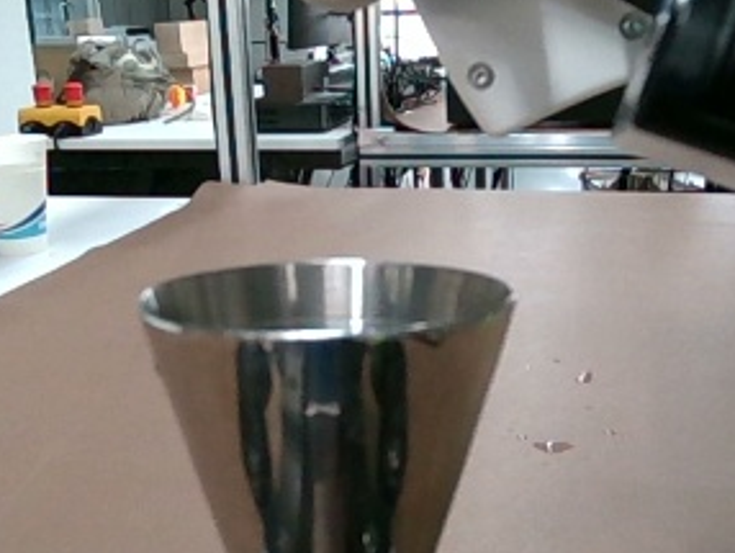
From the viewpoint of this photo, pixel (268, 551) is 11.7 cm away.
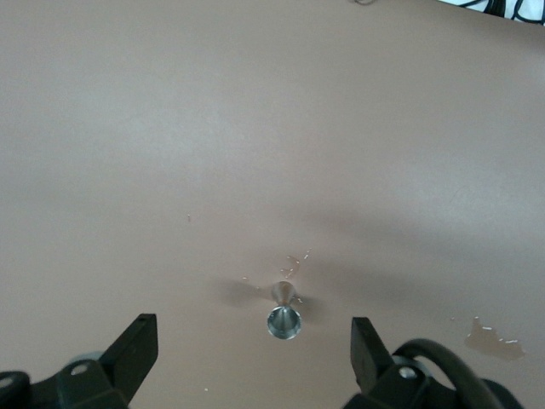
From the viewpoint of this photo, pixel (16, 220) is 56.1 cm away.
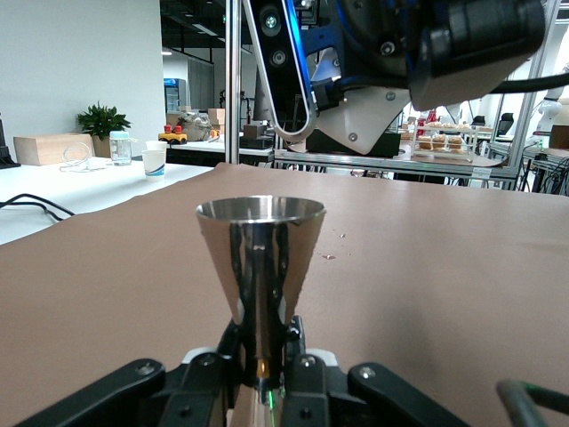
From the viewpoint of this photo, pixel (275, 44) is 20.4 cm away.
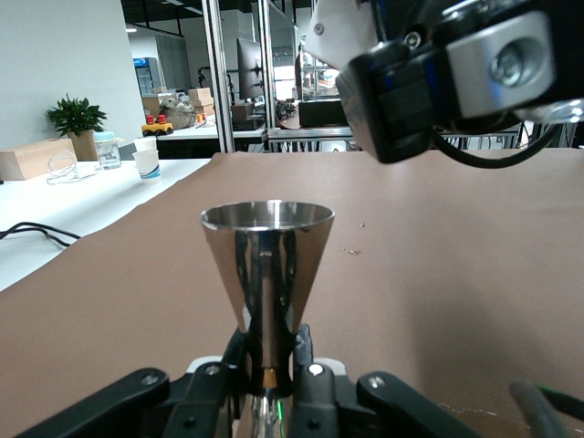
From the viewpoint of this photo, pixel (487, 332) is 34.8 cm away.
